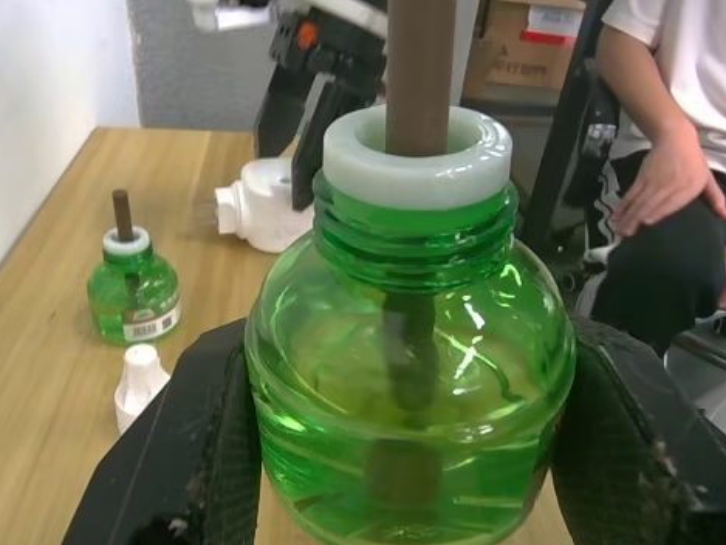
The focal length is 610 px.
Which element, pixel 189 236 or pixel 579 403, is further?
pixel 189 236

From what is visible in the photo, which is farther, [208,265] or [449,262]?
[208,265]

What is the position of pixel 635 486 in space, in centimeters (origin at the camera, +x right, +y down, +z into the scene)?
(2.9, 2.2, 6.5)

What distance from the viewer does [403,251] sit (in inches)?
2.56

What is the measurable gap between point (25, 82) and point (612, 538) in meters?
0.466

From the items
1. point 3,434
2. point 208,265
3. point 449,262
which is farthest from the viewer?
point 208,265

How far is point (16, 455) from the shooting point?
0.250 meters

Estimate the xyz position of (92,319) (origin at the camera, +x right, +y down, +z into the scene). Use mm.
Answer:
(-146, 25, 326)

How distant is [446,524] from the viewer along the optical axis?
76mm

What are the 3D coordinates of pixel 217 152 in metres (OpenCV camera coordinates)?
(-0.124, -0.101, 0.519)

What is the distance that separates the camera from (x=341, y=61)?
29.2cm

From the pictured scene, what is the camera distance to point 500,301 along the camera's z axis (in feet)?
0.231

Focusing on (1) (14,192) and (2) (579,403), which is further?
(1) (14,192)

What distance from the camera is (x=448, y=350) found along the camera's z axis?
0.224 ft

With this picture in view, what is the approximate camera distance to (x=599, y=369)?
0.074m

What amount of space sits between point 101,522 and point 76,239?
368mm

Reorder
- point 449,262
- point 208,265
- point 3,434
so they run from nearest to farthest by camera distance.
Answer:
1. point 449,262
2. point 3,434
3. point 208,265

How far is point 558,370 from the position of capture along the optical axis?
74 mm

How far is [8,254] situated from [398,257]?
39.2cm

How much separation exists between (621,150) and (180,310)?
82.9cm

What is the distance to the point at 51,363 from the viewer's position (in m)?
0.296

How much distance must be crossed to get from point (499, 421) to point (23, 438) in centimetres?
25.4
